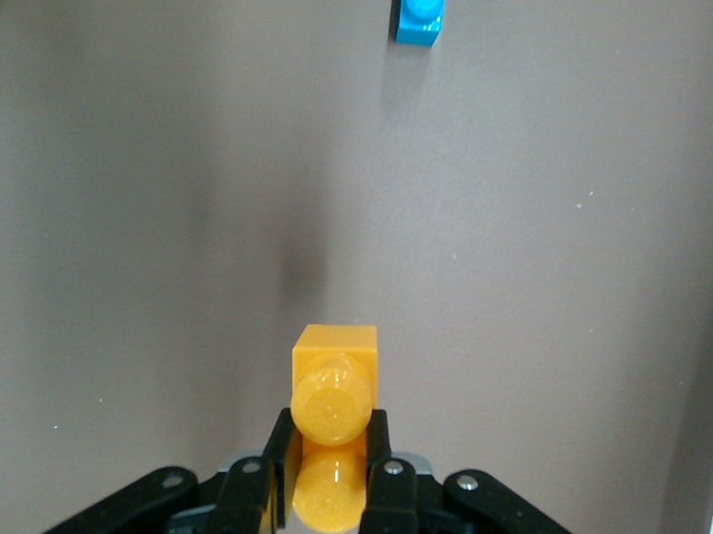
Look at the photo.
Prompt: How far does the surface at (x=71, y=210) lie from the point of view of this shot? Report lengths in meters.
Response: Roughly 0.382 m.

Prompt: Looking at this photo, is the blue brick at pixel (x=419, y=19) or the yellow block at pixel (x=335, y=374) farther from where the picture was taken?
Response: The blue brick.

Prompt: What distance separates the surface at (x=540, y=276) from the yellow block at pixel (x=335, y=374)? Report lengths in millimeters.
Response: Roughly 305 mm.

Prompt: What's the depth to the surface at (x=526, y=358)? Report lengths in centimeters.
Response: Roughly 40.5 cm.

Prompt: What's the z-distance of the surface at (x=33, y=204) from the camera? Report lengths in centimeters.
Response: Roughly 38.1 cm.

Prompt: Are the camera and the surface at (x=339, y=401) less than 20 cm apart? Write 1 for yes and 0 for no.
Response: 1

